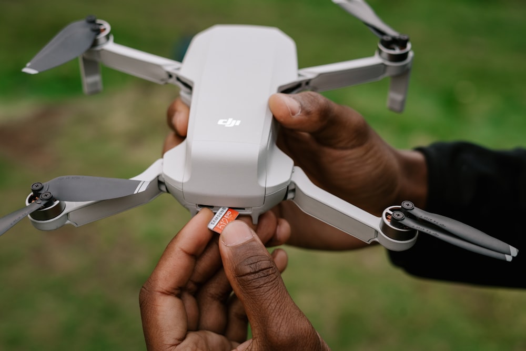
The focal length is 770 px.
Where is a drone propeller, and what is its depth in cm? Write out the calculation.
Position in the image: (459, 229)
Edges: (402, 205), (517, 252)
Span in the image = √((517 − 402)² + (252 − 205)²) = 124 px
True span ≈ 5.4 cm
Depth = focal length × true span / span in the image = 770 × 5.4 / 124 = 33.5 cm
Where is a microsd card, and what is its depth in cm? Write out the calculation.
Position in the image: (222, 219)
Edges: (209, 229), (234, 209)
Span in the image = √((234 − 209)² + (229 − 209)²) = 32 px
True span ≈ 1.5 cm
Depth = focal length × true span / span in the image = 770 × 1.5 / 32 = 36.1 cm
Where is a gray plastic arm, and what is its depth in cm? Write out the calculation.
Position in the image: (106, 206)
Edges: (39, 229), (159, 181)
Span in the image = √((159 − 39)² + (229 − 181)²) = 129 px
True span ≈ 6.1 cm
Depth = focal length × true span / span in the image = 770 × 6.1 / 129 = 36.4 cm
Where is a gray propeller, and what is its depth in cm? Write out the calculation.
Position in the image: (455, 229)
Edges: (394, 211), (516, 254)
Span in the image = √((516 − 394)² + (254 − 211)²) = 129 px
True span ≈ 5.6 cm
Depth = focal length × true span / span in the image = 770 × 5.6 / 129 = 33.4 cm
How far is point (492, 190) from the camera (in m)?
0.46
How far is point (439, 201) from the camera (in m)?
0.47
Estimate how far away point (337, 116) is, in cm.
42.2
